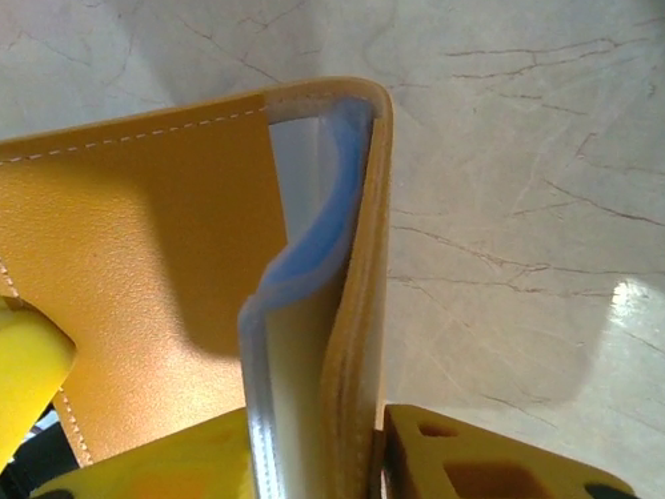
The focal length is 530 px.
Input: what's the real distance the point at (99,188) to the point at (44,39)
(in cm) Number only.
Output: 16.8
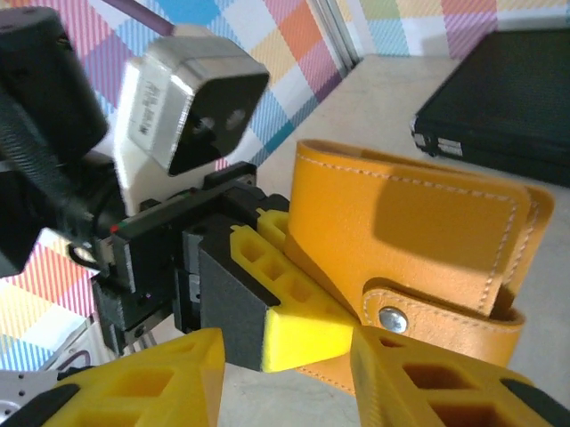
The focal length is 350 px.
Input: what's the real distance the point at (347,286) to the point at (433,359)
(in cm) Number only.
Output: 5.8
